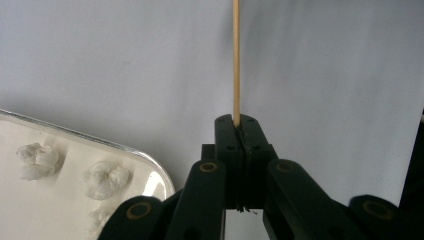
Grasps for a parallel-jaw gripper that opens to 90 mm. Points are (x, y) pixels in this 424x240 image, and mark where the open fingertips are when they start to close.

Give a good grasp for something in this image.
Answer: [[69, 156], [151, 195]]

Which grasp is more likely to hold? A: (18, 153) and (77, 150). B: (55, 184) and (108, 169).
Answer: A

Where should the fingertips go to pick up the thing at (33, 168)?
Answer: [[42, 113], [50, 207]]

